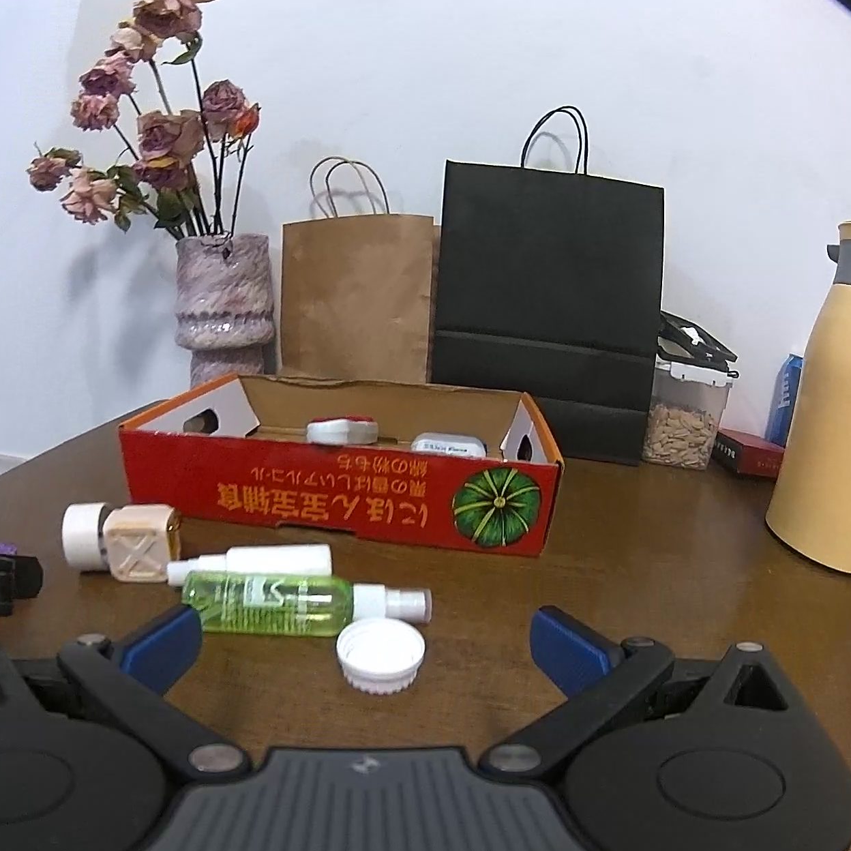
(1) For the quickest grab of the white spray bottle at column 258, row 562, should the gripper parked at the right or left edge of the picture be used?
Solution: Left
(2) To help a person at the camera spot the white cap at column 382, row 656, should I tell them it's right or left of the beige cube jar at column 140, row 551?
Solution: Right
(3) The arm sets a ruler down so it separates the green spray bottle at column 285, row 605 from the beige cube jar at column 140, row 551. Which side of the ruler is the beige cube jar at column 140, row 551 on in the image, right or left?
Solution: Left
